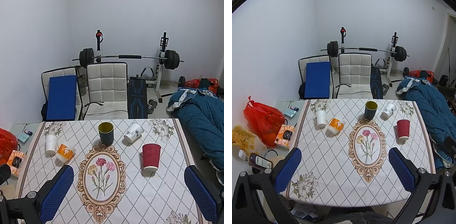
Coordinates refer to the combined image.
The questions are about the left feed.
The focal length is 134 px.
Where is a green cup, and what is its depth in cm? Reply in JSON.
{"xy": [105, 133], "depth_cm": 57.9}
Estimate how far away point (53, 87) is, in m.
1.110
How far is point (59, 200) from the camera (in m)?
0.079
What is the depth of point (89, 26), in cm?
156.2
